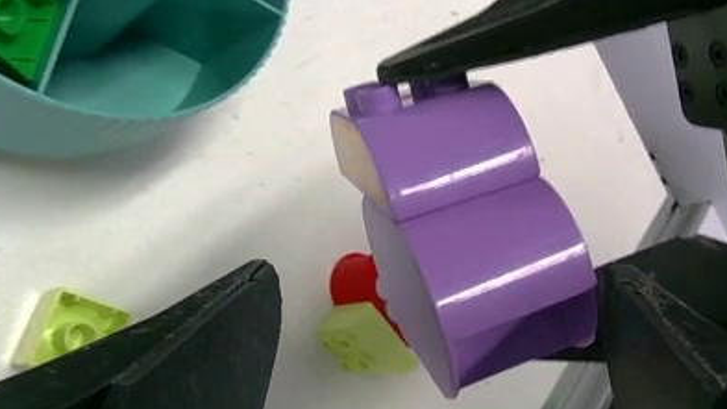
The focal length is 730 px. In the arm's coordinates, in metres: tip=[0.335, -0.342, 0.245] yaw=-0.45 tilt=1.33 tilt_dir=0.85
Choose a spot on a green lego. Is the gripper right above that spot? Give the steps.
Green lego: at (69, 321)
Where the gripper would land: (439, 279)
Offset right in the picture ≈ 0.000 m
Offset up in the picture ≈ 0.016 m (as if seen from straight overhead; perspective puts the point's pixel below the landing spot)
Picture right, in the arm's axes = (cos(yaw), sin(yaw)) = (cos(-0.45), sin(-0.45)) = (0.900, -0.435)
Picture up, in the arm's axes = (-sin(yaw), cos(yaw)) = (0.435, 0.900)
Move = offset right × picture right + offset up × picture up = 0.000 × (0.900, -0.435) + 0.016 × (0.435, 0.900) = (0.007, 0.014) m
Target = tip + move = (0.335, -0.342) + (0.007, 0.014) = (0.342, -0.328) m
Length of the move = √(0.007² + 0.014²) = 0.016 m
Lined up (within 0.02 m)? 0.016 < 0.02, so yes
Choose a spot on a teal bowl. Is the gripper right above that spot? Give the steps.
Teal bowl: at (189, 47)
Where the gripper would land: (439, 279)
Offset right in the picture ≈ 0.022 m (as if seen from straight overhead; perspective puts the point's pixel left of the landing spot)
Offset up in the picture ≈ 0.139 m
Picture right, in the arm's axes = (cos(yaw), sin(yaw)) = (cos(-0.45), sin(-0.45)) = (0.900, -0.435)
Picture up, in the arm's axes = (-sin(yaw), cos(yaw)) = (0.435, 0.900)
Move = offset right × picture right + offset up × picture up = 0.022 × (0.900, -0.435) + 0.139 × (0.435, 0.900) = (0.080, 0.116) m
Target = tip + move = (0.335, -0.342) + (0.080, 0.116) = (0.415, -0.226) m
Length of the move = √(0.080² + 0.116²) = 0.141 m
Lined up (within 0.02 m)? 0.141 ≥ 0.02, so no
